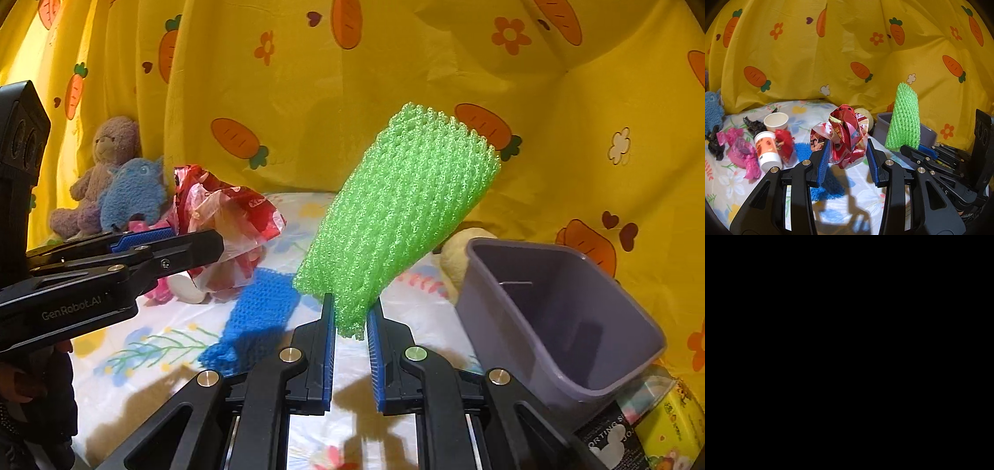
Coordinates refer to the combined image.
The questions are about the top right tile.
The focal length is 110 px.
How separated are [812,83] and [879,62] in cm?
42.3

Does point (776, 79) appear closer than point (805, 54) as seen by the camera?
No

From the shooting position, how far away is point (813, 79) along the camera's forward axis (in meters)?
0.424

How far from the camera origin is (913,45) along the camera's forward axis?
442 mm

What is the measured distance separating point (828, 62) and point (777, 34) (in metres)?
0.286

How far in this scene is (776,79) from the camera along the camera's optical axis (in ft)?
1.304

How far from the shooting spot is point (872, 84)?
0.676 meters

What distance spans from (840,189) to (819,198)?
49 millimetres

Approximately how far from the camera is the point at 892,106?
2.022 ft

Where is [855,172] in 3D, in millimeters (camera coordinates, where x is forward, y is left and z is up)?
(245, -18, -141)

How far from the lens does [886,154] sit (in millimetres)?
313

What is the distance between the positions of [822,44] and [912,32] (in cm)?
45.8

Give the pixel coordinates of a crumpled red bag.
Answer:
(844, 137)

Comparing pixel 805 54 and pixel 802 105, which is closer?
pixel 805 54

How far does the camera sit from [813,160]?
0.082 m

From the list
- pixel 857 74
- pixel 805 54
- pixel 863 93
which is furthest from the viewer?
pixel 863 93

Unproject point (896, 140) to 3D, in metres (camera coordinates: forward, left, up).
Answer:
(0.148, -0.071, -0.037)

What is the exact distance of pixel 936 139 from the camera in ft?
1.004
